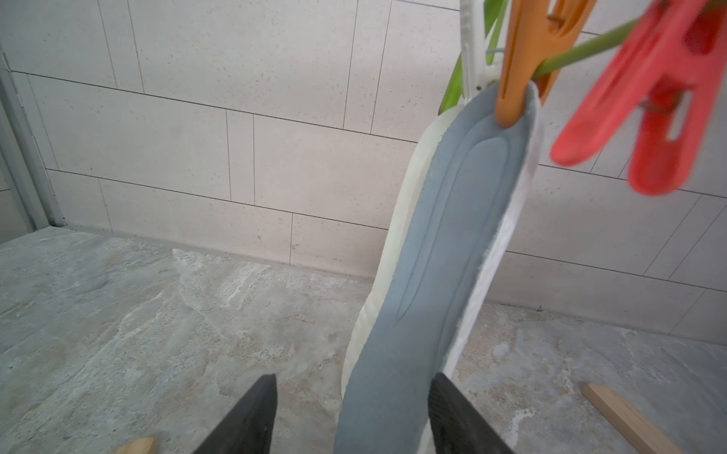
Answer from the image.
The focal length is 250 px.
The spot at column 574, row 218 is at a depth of 14.0 in.
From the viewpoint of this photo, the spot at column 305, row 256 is 16.3 in away.
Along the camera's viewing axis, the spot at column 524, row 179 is 3.2 in out.
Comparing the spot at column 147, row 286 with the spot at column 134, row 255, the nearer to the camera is the spot at column 147, row 286.
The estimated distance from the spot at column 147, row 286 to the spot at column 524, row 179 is 15.3 in.
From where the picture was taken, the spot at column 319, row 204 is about 14.9 in away.
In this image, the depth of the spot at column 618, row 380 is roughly 11.5 in.
